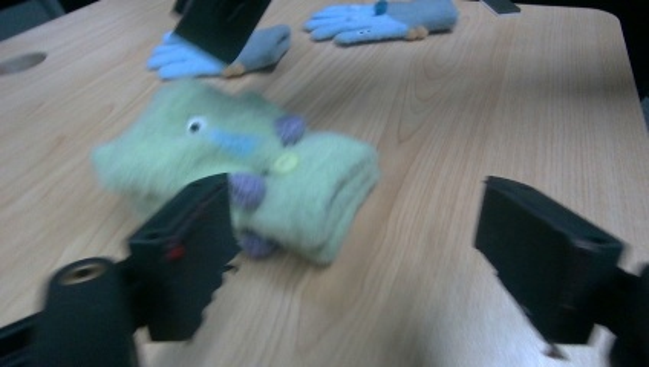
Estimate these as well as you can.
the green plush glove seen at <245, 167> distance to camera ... 15 cm
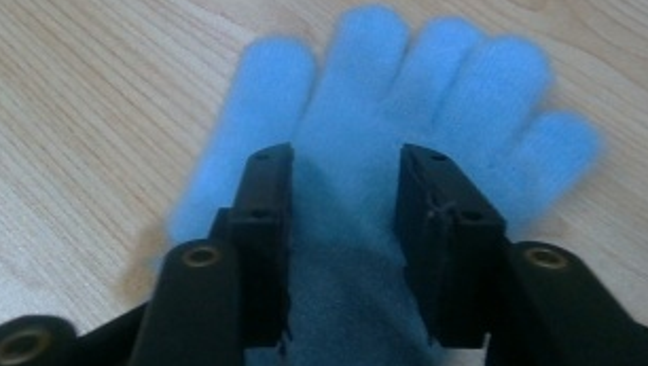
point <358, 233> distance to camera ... 10 cm
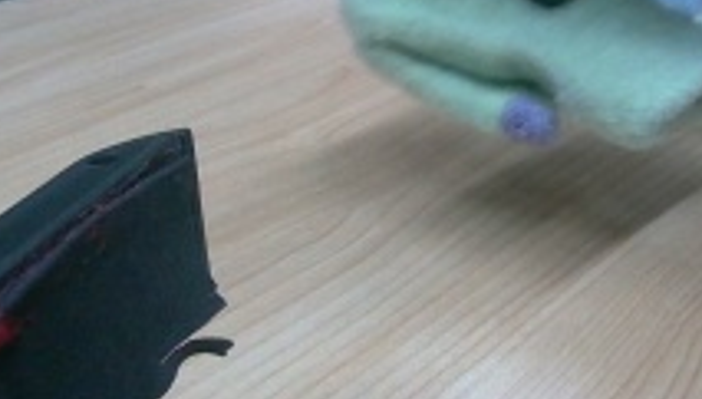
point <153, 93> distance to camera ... 34 cm
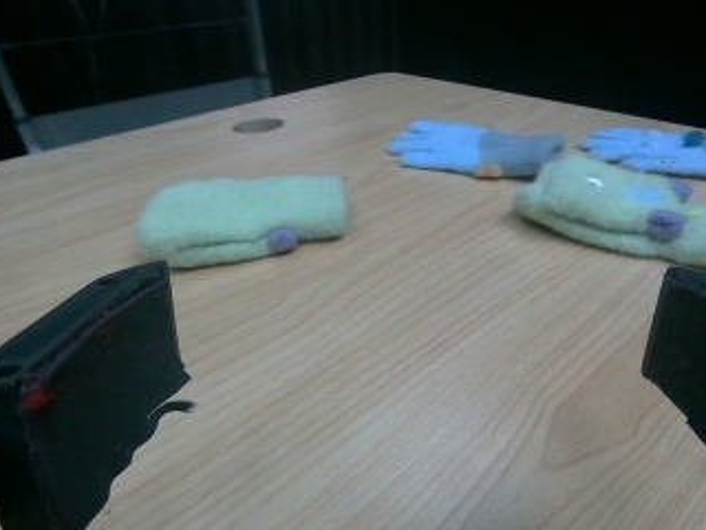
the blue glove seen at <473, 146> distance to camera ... 35 cm
